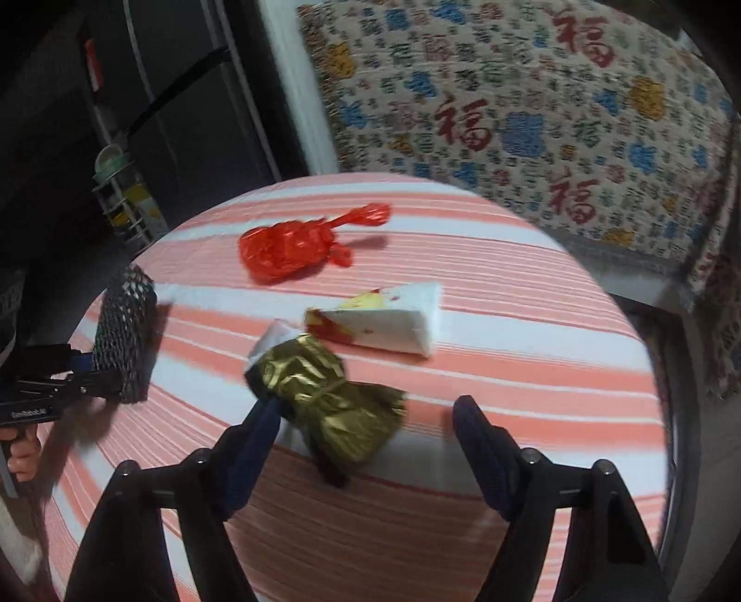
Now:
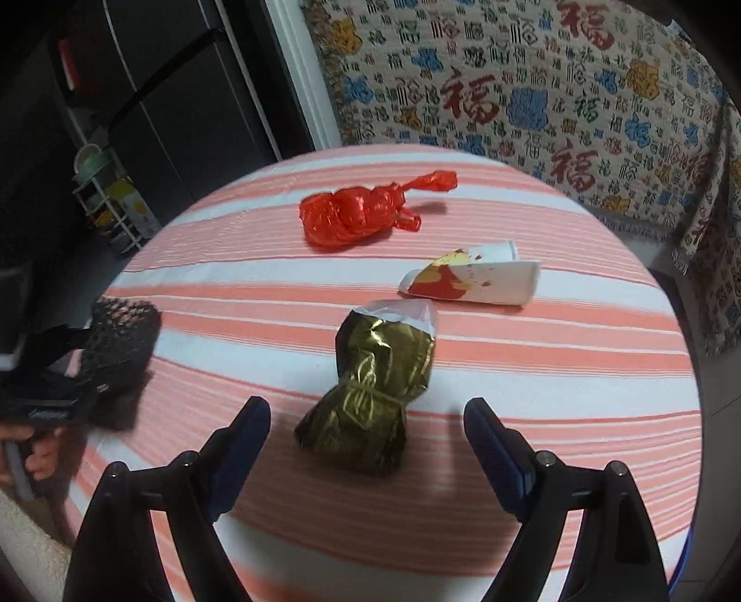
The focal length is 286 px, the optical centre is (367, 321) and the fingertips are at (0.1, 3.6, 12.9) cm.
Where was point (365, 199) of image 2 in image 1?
[295, 234]
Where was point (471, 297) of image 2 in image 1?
[365, 343]
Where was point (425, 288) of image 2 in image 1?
[318, 330]
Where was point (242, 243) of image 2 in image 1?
[202, 268]
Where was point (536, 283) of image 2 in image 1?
[426, 333]
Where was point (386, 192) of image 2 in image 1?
[316, 227]
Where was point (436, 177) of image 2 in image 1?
[366, 211]
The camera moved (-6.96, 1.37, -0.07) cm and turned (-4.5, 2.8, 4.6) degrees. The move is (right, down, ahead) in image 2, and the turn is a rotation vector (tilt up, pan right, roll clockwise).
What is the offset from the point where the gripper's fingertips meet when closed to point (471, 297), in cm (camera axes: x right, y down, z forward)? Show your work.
Same point in image 1: (365, 343)
Lens distortion: small
Without the rotation = (365, 343) rotated by (4.5, -2.8, -4.6) degrees = (352, 321)
Parallax in x = 352 - 471 = -119 px
Pixels from centre = 352 - 367 = -15 px
Depth = (focal length * move right - pixels from centre * move ahead) / parallax = (286 * (-6.96) - (-15) * (-0.07)) / (-119) = (-1990.56 - 1.05) / (-119) = -1991.61 / (-119) = 16.7 cm
Right of the camera ~ 6.4 cm
Down from the camera ~ -1.4 cm
Offset = (right, down, depth) - fingertips = (6.4, -1.4, 16.7) - (0.1, 3.6, 12.9) = (6.3, -5.0, 3.8) cm
Would closing now pinch that exact spot? no
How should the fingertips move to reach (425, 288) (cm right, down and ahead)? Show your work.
Same point in image 1: (318, 330)
Lens distortion: small
Without the rotation = (318, 330) rotated by (4.5, -2.8, -4.6) degrees = (303, 312)
Parallax in x = 303 - 425 = -122 px
Pixels from centre = 303 - 367 = -64 px
Depth = (focal length * move right - pixels from centre * move ahead) / parallax = (286 * (-6.96) - (-64) * (-0.07)) / (-122) = (-1990.56 - 4.48) / (-122) = -1995.04 / (-122) = 16.4 cm
Right of the camera = (x - centre x) * depth / focal length = (425 - 367) * 16.4 / 286 = 3.3 cm
Down from the camera = (y - centre y) * depth / focal length = (288 - 321) * 16.4 / 286 = -1.9 cm
Offset = (right, down, depth) - fingertips = (3.3, -1.9, 16.4) - (0.1, 3.6, 12.9) = (3.2, -5.5, 3.5) cm
Would closing now pinch that exact spot? no
